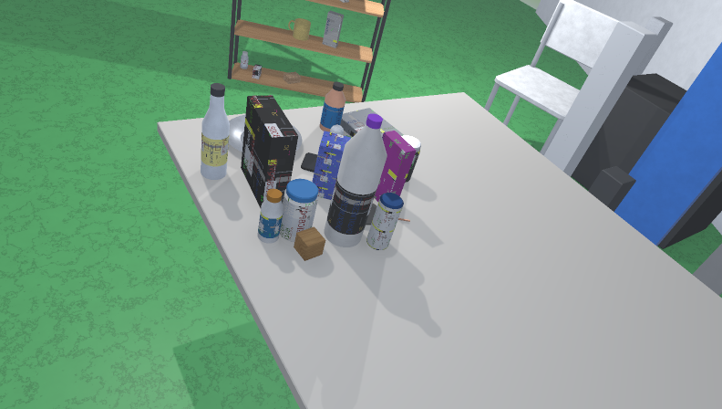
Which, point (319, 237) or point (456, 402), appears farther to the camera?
point (319, 237)

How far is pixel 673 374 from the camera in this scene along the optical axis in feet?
3.440

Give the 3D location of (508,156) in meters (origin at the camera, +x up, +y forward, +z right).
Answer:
(0.155, 1.603, 0.475)

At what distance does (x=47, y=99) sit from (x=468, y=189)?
6.712 ft

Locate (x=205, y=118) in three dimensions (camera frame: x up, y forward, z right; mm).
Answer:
(190, 1105, -342)

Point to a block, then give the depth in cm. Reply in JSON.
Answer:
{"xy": [309, 243], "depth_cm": 103.8}

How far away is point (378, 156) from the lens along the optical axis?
978 mm

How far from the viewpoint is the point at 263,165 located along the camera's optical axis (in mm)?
1093

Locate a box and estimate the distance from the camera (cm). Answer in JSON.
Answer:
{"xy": [267, 147], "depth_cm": 105.0}

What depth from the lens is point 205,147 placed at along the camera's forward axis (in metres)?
1.137

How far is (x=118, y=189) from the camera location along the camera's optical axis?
6.563 feet

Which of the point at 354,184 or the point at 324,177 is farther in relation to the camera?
the point at 324,177

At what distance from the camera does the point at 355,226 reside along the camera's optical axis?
108.1 cm

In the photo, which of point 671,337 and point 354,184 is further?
point 671,337

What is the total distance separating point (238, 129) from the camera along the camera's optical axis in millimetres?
1359

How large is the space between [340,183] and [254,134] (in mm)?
240

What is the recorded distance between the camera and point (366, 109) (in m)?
1.567

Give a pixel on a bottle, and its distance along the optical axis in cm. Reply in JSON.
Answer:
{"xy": [356, 184], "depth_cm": 100.5}

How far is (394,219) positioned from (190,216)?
46.02 inches

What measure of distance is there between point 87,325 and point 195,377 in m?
0.377
